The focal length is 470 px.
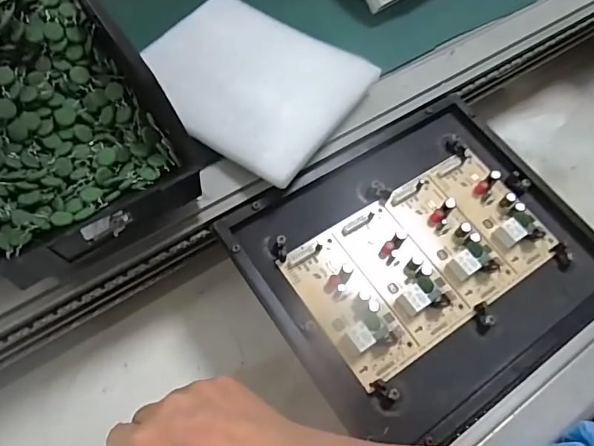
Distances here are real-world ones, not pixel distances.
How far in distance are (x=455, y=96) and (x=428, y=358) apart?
0.864 feet

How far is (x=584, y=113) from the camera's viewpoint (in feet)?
2.101

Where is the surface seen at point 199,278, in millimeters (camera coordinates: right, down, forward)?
(-102, 58, 485)

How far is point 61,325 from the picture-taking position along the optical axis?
0.364 metres

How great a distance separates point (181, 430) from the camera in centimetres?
24.9

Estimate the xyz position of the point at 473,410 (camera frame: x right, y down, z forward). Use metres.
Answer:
(0.130, 0.139, 0.347)

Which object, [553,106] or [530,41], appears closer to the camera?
[530,41]

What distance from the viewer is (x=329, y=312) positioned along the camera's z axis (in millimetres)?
371

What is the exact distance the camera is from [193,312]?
465 millimetres

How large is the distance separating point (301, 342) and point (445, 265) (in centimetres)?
14.2

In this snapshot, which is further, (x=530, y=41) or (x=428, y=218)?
(x=530, y=41)

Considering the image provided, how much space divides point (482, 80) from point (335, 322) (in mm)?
319

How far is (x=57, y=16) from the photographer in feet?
1.161

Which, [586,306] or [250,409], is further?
[586,306]

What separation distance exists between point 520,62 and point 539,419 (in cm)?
38.1

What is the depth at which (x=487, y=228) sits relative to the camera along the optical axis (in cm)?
42.4

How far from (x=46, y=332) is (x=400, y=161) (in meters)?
0.336

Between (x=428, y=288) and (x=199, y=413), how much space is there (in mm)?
205

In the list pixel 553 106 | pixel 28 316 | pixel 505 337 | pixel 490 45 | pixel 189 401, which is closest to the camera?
pixel 189 401

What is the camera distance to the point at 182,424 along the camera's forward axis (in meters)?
0.251

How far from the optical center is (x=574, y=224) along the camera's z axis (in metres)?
0.429

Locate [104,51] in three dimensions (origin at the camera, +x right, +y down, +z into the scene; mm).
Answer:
(-151, -134, 367)

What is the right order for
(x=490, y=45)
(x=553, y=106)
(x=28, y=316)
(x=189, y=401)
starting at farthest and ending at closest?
(x=553, y=106) → (x=490, y=45) → (x=28, y=316) → (x=189, y=401)
